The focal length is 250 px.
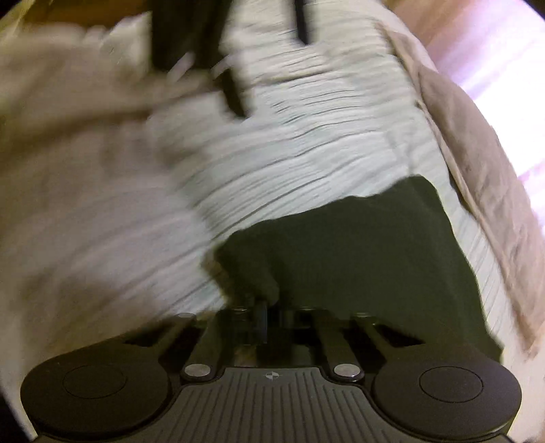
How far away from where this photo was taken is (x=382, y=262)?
0.182m

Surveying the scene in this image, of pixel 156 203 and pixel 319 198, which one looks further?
pixel 319 198

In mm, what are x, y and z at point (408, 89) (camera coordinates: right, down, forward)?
(248, -264, 332)

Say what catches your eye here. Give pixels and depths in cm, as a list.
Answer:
- garment (357, 248): 17.7 cm

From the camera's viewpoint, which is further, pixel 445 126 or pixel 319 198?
pixel 445 126

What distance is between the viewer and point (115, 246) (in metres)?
0.139

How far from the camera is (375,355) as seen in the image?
6.4cm

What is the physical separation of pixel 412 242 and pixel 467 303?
14.6 cm

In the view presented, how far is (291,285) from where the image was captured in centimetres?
15.1

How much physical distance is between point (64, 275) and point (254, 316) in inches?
4.79

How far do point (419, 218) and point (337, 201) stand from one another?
11.9 centimetres

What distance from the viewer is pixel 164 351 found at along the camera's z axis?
0.211 feet

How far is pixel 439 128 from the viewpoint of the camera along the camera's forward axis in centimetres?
35.8

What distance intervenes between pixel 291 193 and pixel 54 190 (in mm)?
184

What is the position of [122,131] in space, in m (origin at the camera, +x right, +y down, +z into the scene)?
(-0.111, -0.083, 0.158)

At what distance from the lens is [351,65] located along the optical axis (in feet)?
1.006

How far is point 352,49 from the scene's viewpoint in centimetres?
30.8
